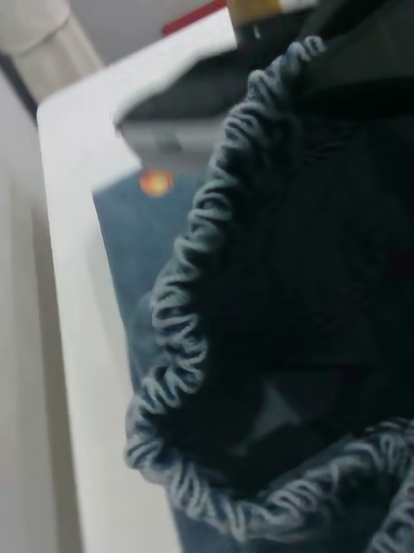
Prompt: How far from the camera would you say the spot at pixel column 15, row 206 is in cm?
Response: 69.4

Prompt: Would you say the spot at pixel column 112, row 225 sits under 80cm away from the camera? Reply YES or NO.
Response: YES

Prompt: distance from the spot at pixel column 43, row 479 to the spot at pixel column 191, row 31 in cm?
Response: 56.0

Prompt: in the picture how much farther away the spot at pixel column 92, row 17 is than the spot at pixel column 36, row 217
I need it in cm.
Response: 62.6

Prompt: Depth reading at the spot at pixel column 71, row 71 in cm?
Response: 110.3

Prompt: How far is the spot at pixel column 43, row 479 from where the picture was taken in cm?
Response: 38.1

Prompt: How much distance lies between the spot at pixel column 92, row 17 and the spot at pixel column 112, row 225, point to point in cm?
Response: 110.4

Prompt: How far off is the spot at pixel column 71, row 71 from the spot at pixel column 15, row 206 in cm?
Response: 52.5

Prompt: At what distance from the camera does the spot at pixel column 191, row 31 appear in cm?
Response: 69.0

